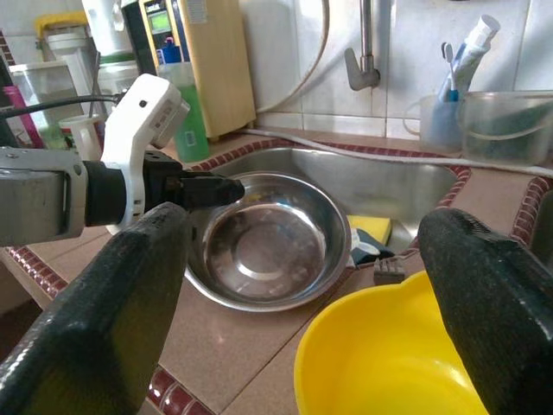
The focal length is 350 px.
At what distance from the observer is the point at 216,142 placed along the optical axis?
0.752m

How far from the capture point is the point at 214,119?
71.2cm

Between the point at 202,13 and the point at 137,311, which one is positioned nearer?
the point at 137,311

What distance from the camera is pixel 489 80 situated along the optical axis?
0.525m

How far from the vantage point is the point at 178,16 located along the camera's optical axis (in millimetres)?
635

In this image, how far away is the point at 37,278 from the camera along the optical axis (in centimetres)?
36.6

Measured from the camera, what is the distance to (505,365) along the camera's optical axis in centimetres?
6.3

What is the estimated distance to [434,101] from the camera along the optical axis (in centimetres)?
52.9

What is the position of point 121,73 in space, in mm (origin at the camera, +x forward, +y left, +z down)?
(858, 385, -321)

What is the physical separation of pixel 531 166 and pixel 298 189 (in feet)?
1.058

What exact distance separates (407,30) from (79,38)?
0.874m

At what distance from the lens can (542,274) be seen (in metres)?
0.061

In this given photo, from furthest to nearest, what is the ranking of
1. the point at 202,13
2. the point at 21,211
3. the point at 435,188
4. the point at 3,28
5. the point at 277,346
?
the point at 3,28 → the point at 202,13 → the point at 435,188 → the point at 277,346 → the point at 21,211

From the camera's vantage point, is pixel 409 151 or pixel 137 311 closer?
pixel 137 311

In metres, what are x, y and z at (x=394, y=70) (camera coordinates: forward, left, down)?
(0.607, -0.207, -0.233)

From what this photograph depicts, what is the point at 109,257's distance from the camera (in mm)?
66

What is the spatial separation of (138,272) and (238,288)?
9.20 inches

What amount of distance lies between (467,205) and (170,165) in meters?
0.326

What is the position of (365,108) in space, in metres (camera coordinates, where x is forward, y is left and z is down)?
(0.668, -0.173, -0.182)

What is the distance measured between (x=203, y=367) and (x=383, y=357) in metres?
0.119

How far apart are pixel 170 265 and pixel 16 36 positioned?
125.4 cm

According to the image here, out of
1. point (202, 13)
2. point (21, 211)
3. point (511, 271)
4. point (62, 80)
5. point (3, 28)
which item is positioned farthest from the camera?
point (3, 28)

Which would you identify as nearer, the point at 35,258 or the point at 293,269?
the point at 293,269
